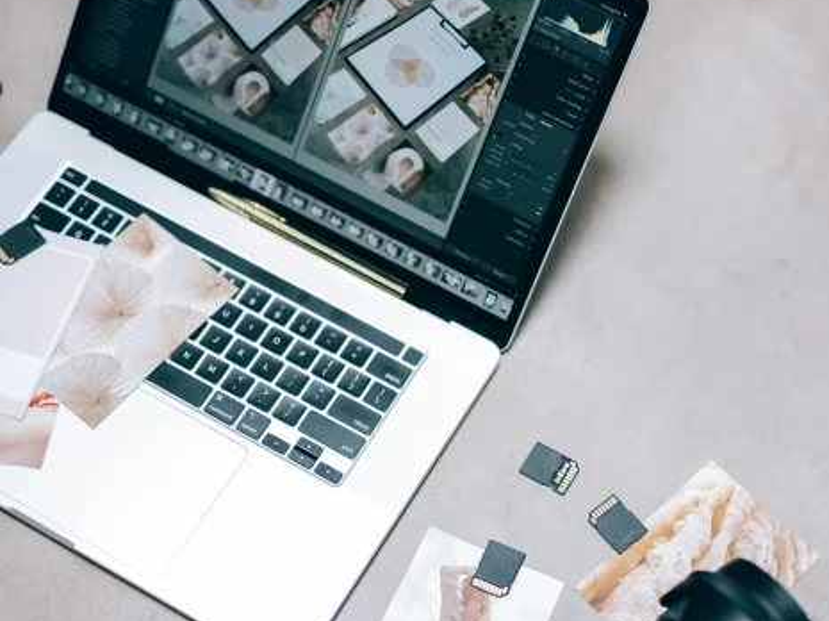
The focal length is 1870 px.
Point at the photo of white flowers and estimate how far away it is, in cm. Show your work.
Position in the image: (131, 318)
Endpoints: (65, 405), (186, 247)
Size in the image = sqrt((186 - 65)**2 + (405 - 247)**2) = 199 px
Real size ~ 12.4 cm
Depth = focal length * real size / size in the image = 1870 * 12.4 / 199 = 116.5 cm
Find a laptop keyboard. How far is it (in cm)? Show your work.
Position in the image: (261, 347)
Endpoints: (47, 190), (375, 432)
Size in the image = sqrt((375 - 47)**2 + (432 - 190)**2) = 408 px
Real size ~ 25.1 cm
Depth = focal length * real size / size in the image = 1870 * 25.1 / 408 = 115.0 cm
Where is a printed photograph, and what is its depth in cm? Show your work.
Position in the image: (692, 548)
Endpoints: (582, 598), (771, 514)
Size in the image = sqrt((771 - 582)**2 + (598 - 514)**2) = 207 px
Real size ~ 12.8 cm
Depth = focal length * real size / size in the image = 1870 * 12.8 / 207 = 115.6 cm
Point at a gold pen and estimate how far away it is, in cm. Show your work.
Position in the image: (303, 240)
Endpoints: (209, 190), (405, 291)
Size in the image = sqrt((405 - 209)**2 + (291 - 190)**2) = 220 px
Real size ~ 14.1 cm
Depth = focal length * real size / size in the image = 1870 * 14.1 / 220 = 119.8 cm
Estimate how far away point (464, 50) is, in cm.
111.5
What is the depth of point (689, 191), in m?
1.27
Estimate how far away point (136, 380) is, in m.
1.14
